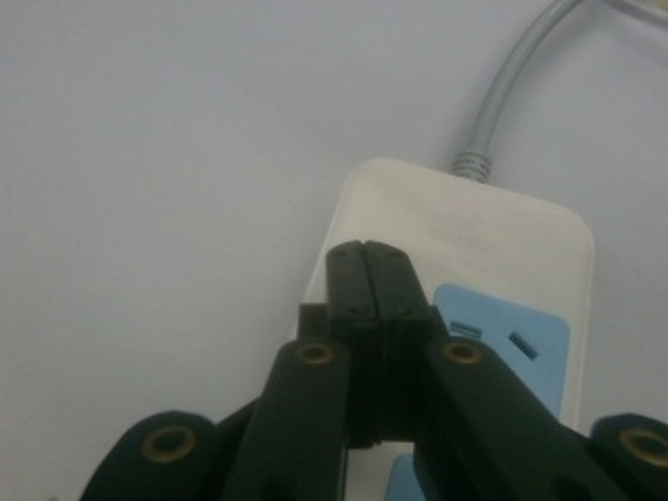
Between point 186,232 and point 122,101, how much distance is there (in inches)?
2.50

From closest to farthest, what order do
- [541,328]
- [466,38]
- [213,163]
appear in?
[541,328], [213,163], [466,38]

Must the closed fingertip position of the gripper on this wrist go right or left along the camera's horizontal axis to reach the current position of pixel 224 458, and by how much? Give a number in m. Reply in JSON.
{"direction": "left", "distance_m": 0.020}

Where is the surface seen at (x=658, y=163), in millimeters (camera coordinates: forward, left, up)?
(171, -121, 32)

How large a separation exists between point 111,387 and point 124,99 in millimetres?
108

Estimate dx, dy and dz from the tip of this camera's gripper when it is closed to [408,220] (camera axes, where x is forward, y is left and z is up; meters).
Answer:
(0.012, -0.014, 0.015)

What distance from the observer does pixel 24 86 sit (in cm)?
17.3

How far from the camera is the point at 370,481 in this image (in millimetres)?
80

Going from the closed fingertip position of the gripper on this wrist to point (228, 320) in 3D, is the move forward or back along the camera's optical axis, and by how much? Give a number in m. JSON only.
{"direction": "forward", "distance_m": 0.029}

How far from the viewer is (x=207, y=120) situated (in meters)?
0.170

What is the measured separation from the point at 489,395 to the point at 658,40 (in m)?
0.208

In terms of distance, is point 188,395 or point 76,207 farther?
point 76,207

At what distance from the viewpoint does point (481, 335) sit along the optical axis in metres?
0.113

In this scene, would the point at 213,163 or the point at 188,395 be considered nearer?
the point at 188,395

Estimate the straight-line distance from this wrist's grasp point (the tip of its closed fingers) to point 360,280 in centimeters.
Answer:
2.5

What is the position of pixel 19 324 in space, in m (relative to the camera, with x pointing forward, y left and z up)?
(0.138, 0.098, -0.023)

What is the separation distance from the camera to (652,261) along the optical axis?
0.512ft

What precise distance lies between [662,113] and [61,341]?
9.15 inches

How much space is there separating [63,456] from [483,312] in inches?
4.79

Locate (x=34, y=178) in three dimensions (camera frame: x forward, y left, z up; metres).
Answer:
(0.158, 0.107, 0.026)

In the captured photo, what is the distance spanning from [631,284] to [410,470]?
11.5 centimetres

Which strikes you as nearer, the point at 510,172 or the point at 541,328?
the point at 541,328

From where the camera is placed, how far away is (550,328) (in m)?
0.114

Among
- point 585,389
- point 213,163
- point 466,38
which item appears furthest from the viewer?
point 466,38

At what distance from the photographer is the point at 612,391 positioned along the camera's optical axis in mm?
139

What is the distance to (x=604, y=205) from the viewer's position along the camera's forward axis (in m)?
0.163

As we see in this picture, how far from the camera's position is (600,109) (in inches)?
7.08
